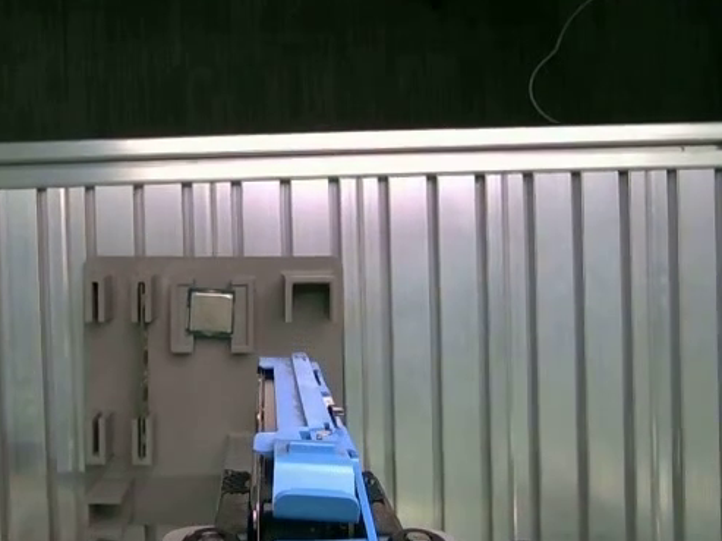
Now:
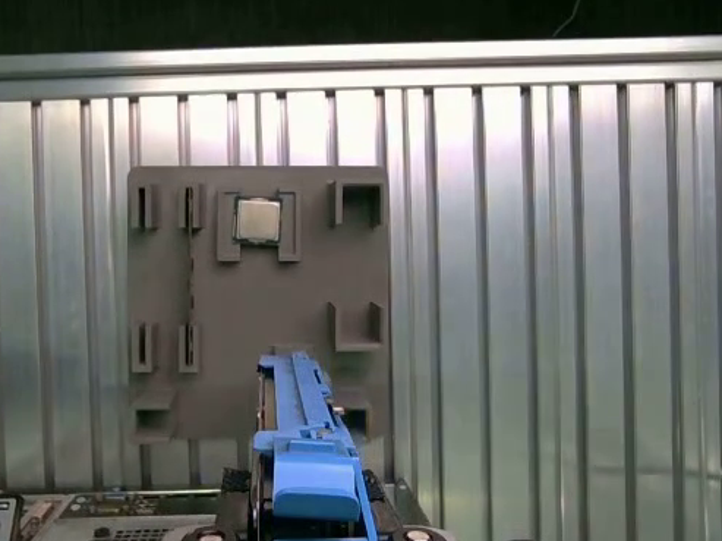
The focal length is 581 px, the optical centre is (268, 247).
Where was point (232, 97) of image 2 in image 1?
[187, 186]
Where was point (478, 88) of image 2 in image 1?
[433, 176]
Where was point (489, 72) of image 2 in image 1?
[445, 160]
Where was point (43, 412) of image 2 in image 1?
[0, 498]
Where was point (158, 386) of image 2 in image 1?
[113, 475]
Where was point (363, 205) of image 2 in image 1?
[318, 296]
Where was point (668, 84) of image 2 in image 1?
[622, 172]
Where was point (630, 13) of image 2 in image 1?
[614, 46]
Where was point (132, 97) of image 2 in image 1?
[88, 186]
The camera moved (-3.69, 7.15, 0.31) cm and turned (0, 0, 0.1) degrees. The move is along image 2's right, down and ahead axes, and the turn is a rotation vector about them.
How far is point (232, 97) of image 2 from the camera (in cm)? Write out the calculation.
In image 1: (187, 186)
Lens distortion: small
With the camera's turn undone = (187, 186) rotated by (0, 0, -0.1) degrees = (187, 186)
Parallax in y = 186 - 97 = 89 px
Pixels from centre = 186 - 247 = -61 px
Depth = (focal length * move down - pixels from centre * move ahead) / parallax = (581 * 7.15 - (-61) * 0.31) / 89 = (4154.15 - (-18.91)) / 89 = 4173.06 / 89 = 46.9 cm
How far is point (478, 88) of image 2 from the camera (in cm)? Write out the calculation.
In image 1: (433, 176)
Lens distortion: small
With the camera's turn undone = (433, 176) rotated by (0, 0, -0.1) degrees = (433, 176)
Parallax in y = 176 - 88 = 88 px
Pixels from centre = 176 - 247 = -71 px
Depth = (focal length * move down - pixels from centre * move ahead) / parallax = (581 * 7.15 - (-71) * 0.31) / 88 = (4154.15 - (-22.01)) / 88 = 4176.16 / 88 = 47.5 cm
